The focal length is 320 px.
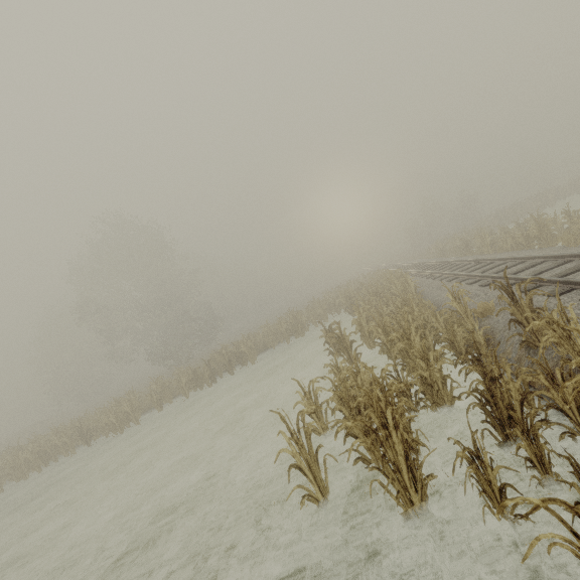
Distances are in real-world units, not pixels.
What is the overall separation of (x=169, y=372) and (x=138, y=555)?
34.1m

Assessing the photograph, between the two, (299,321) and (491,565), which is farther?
(299,321)

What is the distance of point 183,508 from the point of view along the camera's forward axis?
764 centimetres

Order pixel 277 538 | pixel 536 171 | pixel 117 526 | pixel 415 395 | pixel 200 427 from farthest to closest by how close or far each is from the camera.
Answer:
pixel 536 171 → pixel 200 427 → pixel 117 526 → pixel 415 395 → pixel 277 538

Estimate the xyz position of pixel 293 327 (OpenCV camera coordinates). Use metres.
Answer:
(0.23, 2.73, 22.98)

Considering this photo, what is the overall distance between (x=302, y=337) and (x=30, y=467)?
17348 mm

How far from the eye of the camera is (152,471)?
10822mm

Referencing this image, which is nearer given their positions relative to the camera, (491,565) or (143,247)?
(491,565)

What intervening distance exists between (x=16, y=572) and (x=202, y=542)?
6201mm

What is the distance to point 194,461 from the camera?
33.0ft

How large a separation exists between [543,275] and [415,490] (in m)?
7.93

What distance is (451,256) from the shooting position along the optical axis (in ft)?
93.5

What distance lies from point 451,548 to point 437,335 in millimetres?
6892

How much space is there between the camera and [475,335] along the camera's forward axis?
7610 millimetres

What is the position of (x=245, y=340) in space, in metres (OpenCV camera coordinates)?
(-3.12, 3.55, 22.26)

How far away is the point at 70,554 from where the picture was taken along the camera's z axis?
7865 millimetres

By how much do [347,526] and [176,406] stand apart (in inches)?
658

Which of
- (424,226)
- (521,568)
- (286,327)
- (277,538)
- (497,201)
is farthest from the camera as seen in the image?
(497,201)

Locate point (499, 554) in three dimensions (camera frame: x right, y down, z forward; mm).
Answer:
(2384, 3012, 3669)

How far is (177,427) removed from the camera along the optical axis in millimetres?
14874

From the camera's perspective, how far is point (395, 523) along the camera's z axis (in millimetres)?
4673
